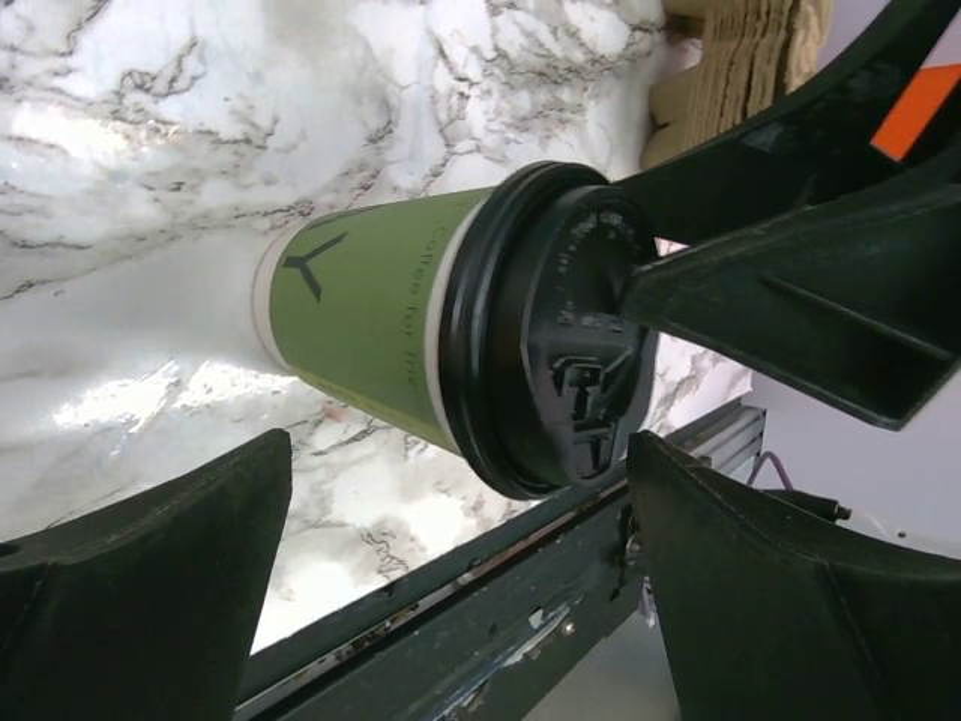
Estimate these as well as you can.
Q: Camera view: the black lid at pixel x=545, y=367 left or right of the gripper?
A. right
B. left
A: A
